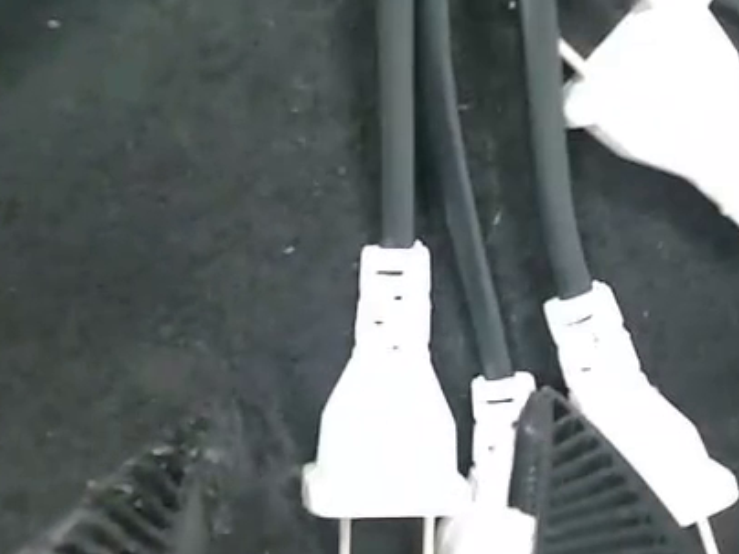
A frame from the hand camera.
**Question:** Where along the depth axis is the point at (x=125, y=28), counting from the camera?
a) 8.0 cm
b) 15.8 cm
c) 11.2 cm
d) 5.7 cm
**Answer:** c

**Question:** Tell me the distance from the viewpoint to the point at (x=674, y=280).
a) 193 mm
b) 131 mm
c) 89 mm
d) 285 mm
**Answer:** b

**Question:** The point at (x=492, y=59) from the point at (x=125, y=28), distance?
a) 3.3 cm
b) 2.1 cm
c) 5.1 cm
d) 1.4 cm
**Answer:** c

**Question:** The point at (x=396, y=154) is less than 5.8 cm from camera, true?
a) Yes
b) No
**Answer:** b

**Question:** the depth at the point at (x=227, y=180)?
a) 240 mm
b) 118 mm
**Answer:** b

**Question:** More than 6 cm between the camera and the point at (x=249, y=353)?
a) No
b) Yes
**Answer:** b

